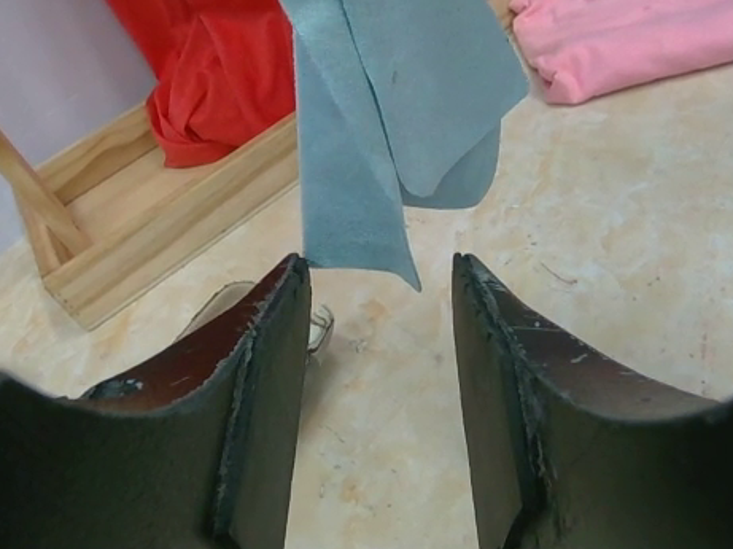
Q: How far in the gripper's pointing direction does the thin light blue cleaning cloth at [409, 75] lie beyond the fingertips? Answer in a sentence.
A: That'd be 2.4 cm.
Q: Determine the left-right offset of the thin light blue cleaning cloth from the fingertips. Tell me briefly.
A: From here, 0.6 cm right.
